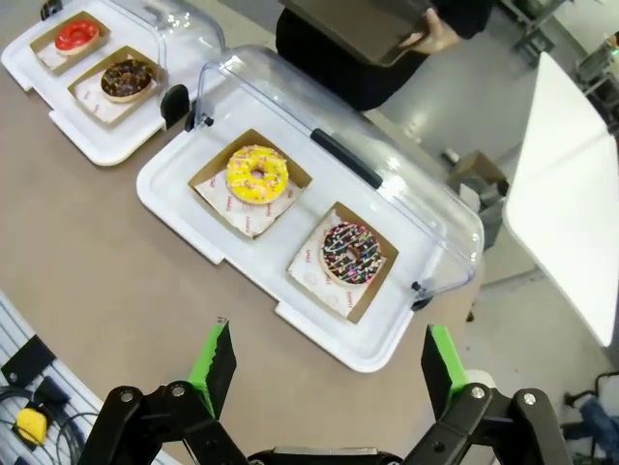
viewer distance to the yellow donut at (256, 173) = 54 cm.
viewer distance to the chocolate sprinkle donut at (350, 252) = 52 cm.
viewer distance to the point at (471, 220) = 43 cm.
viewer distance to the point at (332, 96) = 46 cm.
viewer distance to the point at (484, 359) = 157 cm.
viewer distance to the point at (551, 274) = 72 cm.
